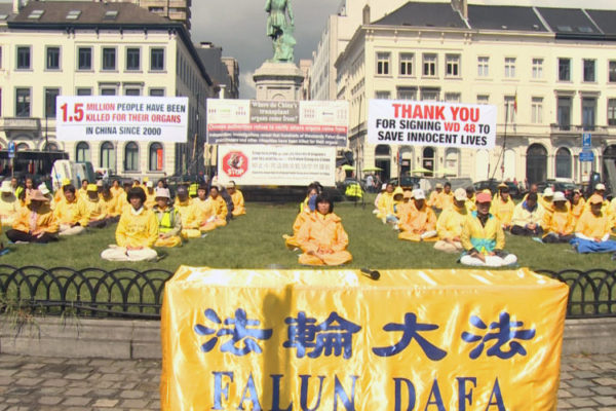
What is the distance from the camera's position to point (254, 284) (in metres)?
4.16

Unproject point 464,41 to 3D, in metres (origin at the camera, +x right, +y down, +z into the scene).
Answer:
(14.27, -14.93, 53.66)

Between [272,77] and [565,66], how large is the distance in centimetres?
3831

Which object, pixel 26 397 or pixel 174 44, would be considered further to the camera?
pixel 174 44

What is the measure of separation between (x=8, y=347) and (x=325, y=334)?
12.4 ft

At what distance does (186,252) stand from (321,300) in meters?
7.45

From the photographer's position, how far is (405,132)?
1889cm

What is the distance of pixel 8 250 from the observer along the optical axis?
1082 cm

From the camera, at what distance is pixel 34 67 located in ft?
168

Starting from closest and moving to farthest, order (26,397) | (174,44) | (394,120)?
(26,397) → (394,120) → (174,44)

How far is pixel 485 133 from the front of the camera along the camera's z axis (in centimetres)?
1953

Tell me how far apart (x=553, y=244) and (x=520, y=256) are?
9.28 feet

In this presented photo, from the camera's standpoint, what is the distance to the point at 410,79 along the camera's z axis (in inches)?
2110

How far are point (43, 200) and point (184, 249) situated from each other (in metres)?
3.12

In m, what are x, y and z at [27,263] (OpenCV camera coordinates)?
(-4.49, 0.93, 9.41)

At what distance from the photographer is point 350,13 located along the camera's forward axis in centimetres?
7156

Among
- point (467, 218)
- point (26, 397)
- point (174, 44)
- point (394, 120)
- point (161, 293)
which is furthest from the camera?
point (174, 44)

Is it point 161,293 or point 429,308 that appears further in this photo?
point 161,293

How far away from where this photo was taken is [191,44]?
58.7 metres

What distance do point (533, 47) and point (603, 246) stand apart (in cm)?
4789

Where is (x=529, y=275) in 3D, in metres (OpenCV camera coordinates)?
(1.68, 0.53, 4.46)

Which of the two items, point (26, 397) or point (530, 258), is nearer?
point (26, 397)

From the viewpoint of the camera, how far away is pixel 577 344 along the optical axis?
6191 millimetres
